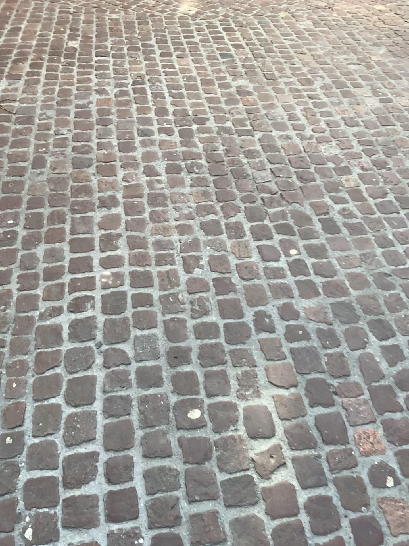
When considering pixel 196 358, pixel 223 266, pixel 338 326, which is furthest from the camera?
pixel 223 266

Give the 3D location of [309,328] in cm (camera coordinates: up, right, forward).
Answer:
(-21, 37, 165)

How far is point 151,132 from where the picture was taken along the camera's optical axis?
2.42 metres

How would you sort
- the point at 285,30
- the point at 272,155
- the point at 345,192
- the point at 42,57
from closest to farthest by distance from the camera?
the point at 345,192 → the point at 272,155 → the point at 42,57 → the point at 285,30

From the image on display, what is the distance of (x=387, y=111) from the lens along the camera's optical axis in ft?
9.03

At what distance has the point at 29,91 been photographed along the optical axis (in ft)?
8.56

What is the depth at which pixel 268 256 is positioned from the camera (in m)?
1.88

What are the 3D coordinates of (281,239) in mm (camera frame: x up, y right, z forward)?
(140, 326, 1955)

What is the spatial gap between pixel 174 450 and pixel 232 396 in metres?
0.25

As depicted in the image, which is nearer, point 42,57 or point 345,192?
point 345,192

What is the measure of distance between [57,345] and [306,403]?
85 cm

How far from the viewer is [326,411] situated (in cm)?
144

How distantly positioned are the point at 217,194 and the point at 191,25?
2.06 meters

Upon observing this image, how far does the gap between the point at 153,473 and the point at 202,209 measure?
114 cm

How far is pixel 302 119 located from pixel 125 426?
201 cm

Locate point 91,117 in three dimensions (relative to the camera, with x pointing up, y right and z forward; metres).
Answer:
(0.83, -0.62, 2.47)

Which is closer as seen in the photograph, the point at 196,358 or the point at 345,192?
the point at 196,358

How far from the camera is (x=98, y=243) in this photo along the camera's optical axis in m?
1.86

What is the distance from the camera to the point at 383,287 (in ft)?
5.93

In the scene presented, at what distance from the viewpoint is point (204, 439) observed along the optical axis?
1.36 metres

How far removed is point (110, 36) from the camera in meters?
3.23

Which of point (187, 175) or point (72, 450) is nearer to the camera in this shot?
point (72, 450)

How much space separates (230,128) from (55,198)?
106 cm
